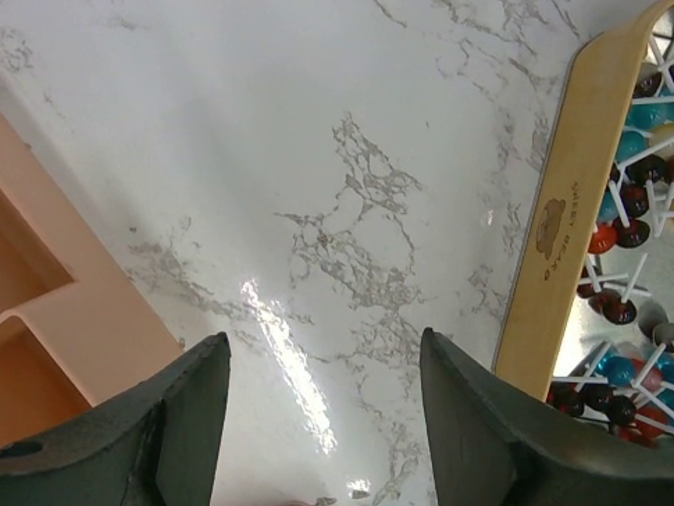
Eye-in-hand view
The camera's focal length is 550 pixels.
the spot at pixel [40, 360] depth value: 261 mm
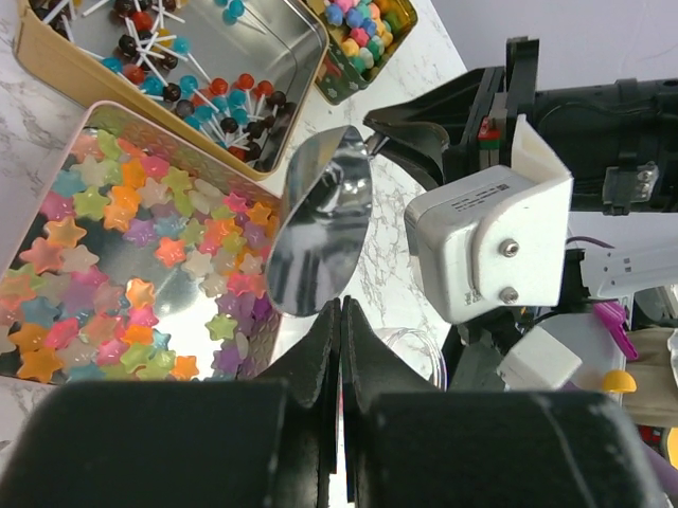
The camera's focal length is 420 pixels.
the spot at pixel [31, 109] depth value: 270 mm
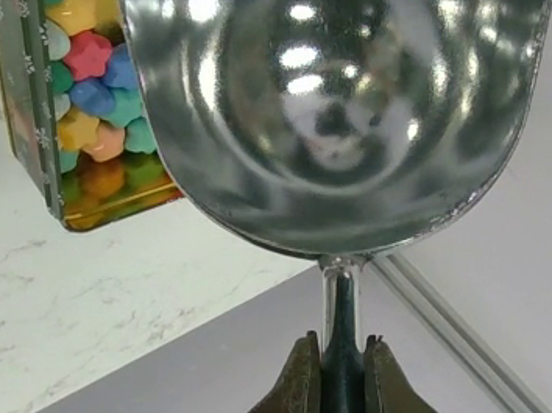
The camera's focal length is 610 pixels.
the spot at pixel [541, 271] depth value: 556 mm
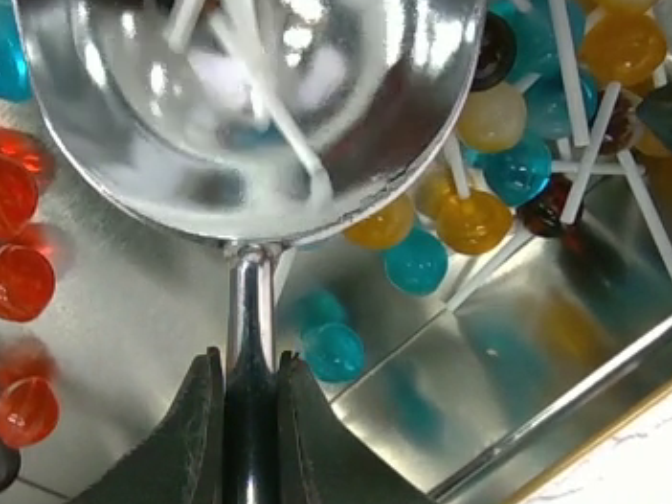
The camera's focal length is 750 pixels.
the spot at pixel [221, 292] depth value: 164 mm
